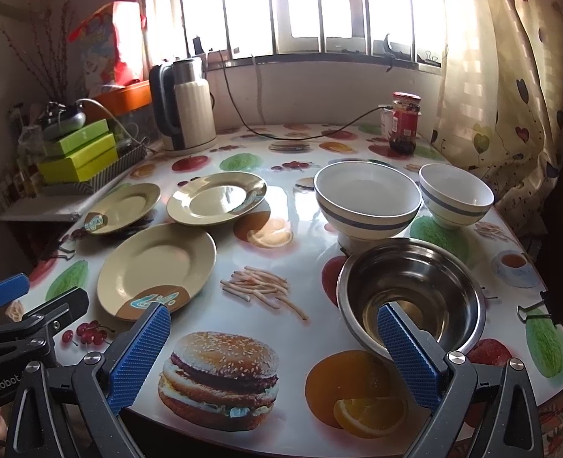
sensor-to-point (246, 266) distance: 26 cm.
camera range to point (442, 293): 19 cm.
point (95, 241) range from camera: 31 cm.
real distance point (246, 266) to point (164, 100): 41 cm.
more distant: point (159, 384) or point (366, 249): Point (366, 249).
